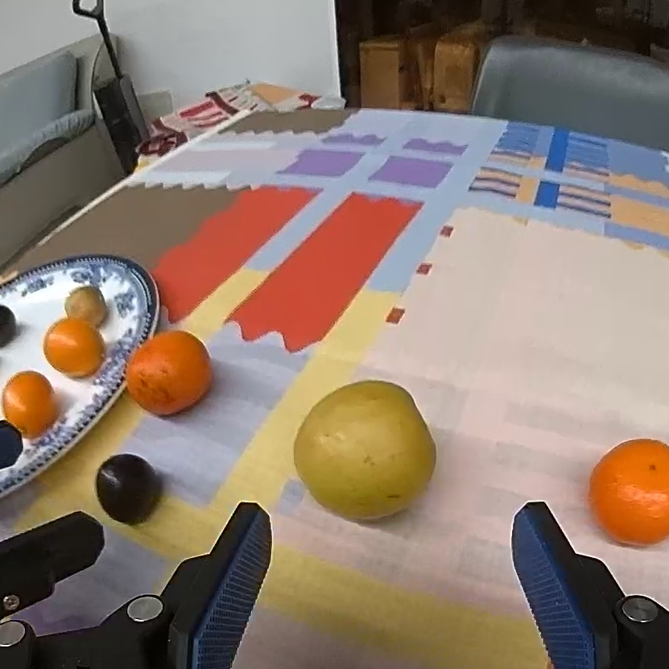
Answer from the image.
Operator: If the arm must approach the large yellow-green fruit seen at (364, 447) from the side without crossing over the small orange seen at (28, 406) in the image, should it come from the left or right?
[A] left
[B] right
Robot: [B] right
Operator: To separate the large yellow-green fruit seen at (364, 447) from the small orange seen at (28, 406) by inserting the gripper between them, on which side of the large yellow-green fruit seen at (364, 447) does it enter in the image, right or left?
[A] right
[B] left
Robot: [B] left
